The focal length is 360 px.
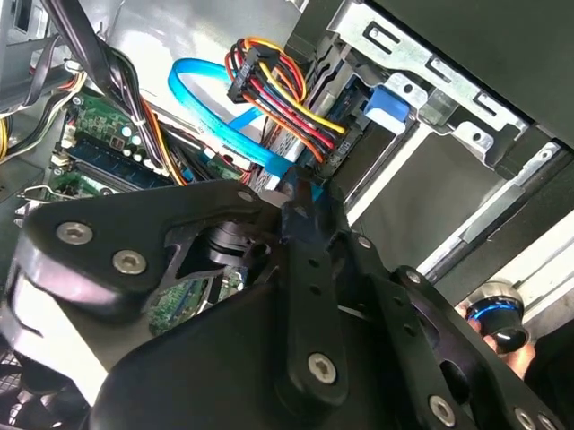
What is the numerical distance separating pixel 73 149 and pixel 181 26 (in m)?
0.126

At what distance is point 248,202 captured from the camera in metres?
0.109

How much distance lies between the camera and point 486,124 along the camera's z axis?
0.137 metres

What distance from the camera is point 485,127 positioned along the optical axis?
138 millimetres

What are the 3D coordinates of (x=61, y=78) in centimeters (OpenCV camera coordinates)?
(-15.3, -9.3, 24.1)

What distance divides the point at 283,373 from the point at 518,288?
0.432 m

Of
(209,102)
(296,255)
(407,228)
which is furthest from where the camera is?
(209,102)

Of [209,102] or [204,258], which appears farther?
[209,102]

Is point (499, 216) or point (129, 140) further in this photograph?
point (129, 140)

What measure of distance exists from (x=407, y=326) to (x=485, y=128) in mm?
94

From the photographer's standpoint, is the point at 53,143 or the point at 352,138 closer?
the point at 352,138

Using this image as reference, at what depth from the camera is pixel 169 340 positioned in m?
0.062

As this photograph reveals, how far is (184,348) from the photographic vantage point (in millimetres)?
62

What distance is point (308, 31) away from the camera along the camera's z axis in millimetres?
114

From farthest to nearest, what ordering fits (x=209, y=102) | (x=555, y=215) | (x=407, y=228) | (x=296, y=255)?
1. (x=209, y=102)
2. (x=407, y=228)
3. (x=555, y=215)
4. (x=296, y=255)

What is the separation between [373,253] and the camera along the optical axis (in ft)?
0.393

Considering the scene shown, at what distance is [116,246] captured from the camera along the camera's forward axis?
0.230 feet

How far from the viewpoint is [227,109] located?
29.4 cm

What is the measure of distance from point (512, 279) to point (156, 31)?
0.427 metres

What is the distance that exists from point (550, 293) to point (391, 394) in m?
0.436

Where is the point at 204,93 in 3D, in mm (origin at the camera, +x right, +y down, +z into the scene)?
(-66, -98, 289)

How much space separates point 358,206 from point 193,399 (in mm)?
124

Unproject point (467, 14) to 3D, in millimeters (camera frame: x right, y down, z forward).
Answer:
(55, -60, 106)
